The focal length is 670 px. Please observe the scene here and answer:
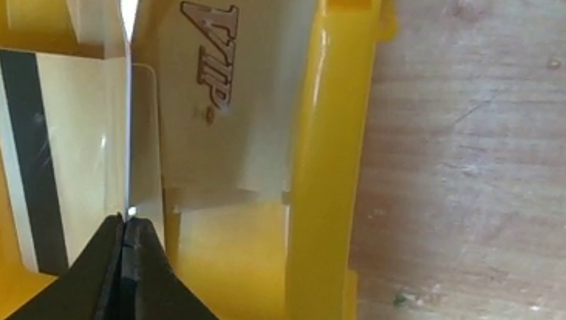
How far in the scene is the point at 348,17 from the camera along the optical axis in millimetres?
108

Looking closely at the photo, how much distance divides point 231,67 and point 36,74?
56mm

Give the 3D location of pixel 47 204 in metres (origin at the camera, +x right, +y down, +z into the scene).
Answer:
(-0.074, 0.014, 0.201)

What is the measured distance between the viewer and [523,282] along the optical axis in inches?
8.04

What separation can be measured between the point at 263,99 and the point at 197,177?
1.19 inches

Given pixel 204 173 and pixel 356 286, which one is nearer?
pixel 204 173

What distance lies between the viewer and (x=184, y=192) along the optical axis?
0.635 feet

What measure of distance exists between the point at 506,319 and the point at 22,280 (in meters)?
0.149

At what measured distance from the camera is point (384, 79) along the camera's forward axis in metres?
0.188

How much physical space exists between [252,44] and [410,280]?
0.087 metres

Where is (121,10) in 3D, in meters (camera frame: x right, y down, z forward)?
(-0.044, -0.041, 0.176)

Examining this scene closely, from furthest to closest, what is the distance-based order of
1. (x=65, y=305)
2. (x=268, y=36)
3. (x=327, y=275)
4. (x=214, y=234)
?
(x=214, y=234) > (x=268, y=36) > (x=327, y=275) > (x=65, y=305)

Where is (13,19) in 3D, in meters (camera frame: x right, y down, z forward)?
(-0.081, -0.043, 0.189)

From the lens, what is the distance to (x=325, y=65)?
4.37 inches

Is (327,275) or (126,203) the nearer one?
(327,275)

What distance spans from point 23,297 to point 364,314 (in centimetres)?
10.8

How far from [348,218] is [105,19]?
98 mm

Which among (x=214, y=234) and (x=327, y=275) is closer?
(x=327, y=275)

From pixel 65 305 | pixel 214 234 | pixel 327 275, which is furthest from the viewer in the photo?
pixel 214 234

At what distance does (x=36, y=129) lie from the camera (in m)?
0.189

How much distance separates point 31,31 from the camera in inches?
7.46

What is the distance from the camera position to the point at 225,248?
211 mm

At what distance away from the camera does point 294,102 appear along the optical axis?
17.9 centimetres
